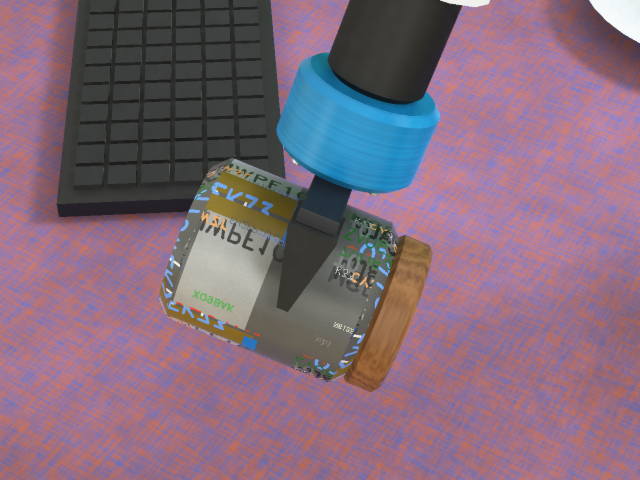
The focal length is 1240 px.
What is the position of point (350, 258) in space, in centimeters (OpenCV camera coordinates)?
(1.2, 0.7, 49.2)

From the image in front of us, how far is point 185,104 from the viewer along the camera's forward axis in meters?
0.757

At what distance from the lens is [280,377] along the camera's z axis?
62.9 centimetres

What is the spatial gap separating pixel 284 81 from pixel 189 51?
64 millimetres

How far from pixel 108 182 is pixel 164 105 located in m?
0.075

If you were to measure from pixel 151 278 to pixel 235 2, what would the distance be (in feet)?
0.795

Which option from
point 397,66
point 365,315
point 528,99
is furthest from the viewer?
point 528,99

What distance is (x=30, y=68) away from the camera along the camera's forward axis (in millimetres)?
808

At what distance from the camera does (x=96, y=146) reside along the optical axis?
72.8 centimetres

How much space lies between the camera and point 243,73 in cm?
78.0

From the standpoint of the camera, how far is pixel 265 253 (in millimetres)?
489

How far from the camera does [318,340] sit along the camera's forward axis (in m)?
0.494

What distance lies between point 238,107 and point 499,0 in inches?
8.94

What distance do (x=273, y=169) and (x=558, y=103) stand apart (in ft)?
0.646

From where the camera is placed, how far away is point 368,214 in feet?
1.697

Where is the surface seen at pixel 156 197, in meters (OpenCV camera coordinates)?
(-0.093, -0.024, 0.704)

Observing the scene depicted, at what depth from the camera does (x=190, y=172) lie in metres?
0.713

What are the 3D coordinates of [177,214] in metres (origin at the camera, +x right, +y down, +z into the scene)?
(-0.082, -0.015, 0.713)

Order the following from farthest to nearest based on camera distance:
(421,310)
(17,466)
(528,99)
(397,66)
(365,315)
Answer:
(528,99), (421,310), (17,466), (365,315), (397,66)

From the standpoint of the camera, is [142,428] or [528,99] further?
[528,99]

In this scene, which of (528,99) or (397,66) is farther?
(528,99)

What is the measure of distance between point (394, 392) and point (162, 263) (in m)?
0.152

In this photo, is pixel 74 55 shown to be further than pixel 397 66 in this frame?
Yes
